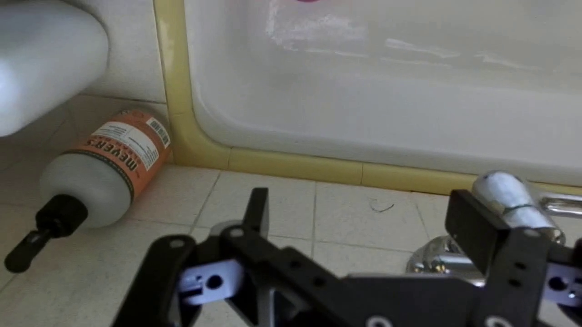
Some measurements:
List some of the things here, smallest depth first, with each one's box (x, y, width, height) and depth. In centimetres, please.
chrome faucet: [406, 170, 176, 116]; 20.1 cm
white plastic container: [0, 0, 109, 136]; 24.4 cm
orange soap bottle: [5, 109, 166, 163]; 25.5 cm
white sink: [186, 0, 396, 185]; 46.0 cm

